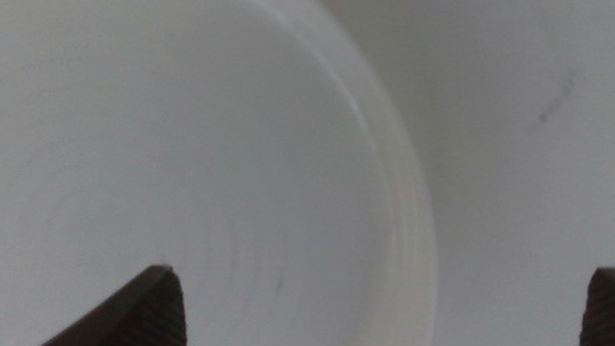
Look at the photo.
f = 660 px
- Is the point at (612, 174) less than 85 mm out from the lens? (Y/N)
- N.
- The point at (334, 218) and the point at (201, 227): distance in mm?
- From the point at (334, 218) to the point at (201, 227) it is 39 mm.
- Range to the point at (16, 75) in mm?
- The distance from the camera to the point at (16, 75) is 191 mm.
- Q: distance between the point at (16, 75) and the point at (612, 174) in mm?
- Straight-line distance, the point at (16, 75) to the point at (612, 174): 169 mm.
